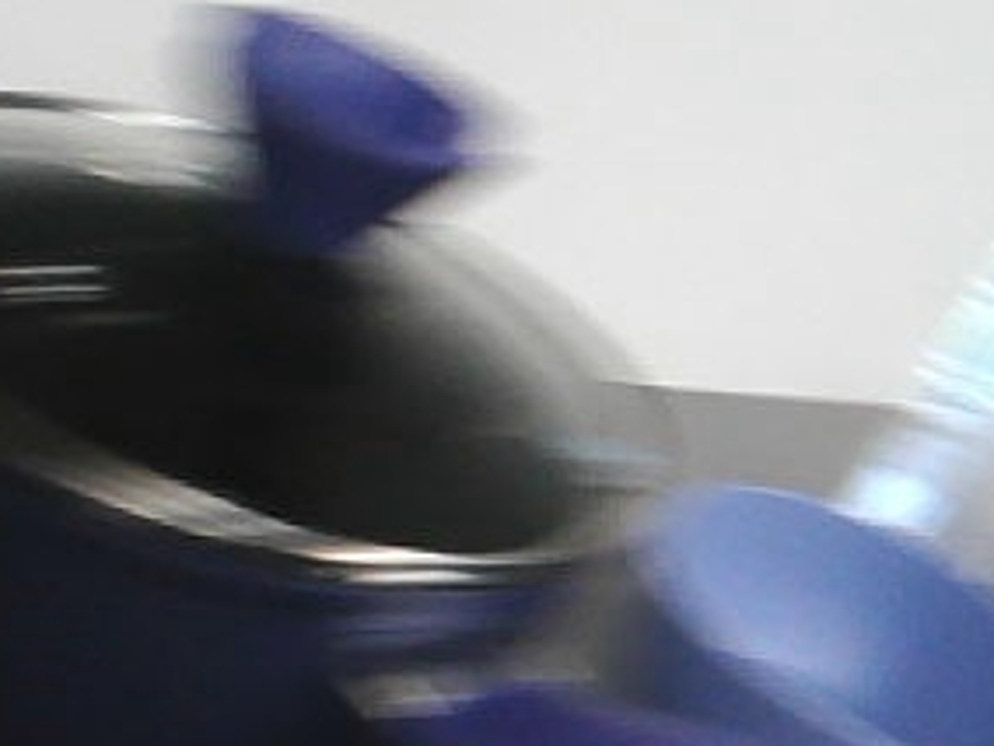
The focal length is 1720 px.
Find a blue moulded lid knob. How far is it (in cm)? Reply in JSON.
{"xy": [355, 134], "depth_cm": 29.8}
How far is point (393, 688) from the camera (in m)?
0.281
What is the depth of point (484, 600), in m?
0.282
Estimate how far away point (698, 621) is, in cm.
49.8
